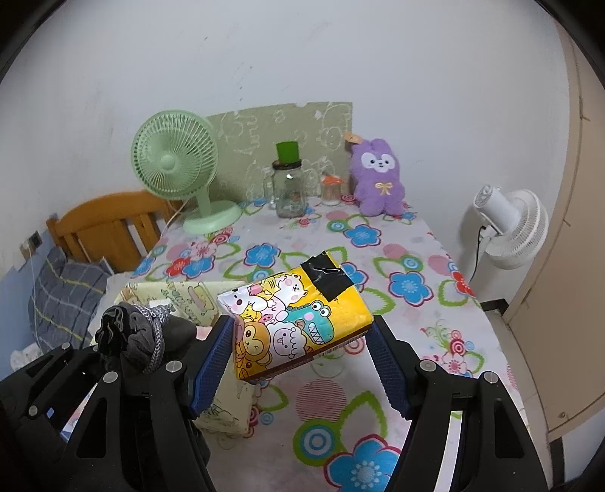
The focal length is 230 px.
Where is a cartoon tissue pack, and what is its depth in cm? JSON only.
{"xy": [295, 318], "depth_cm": 11.2}
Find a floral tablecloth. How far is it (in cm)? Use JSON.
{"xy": [408, 287], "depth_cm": 36.2}
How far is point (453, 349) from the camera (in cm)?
25.7
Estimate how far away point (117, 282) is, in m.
0.58
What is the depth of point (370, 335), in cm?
10.8
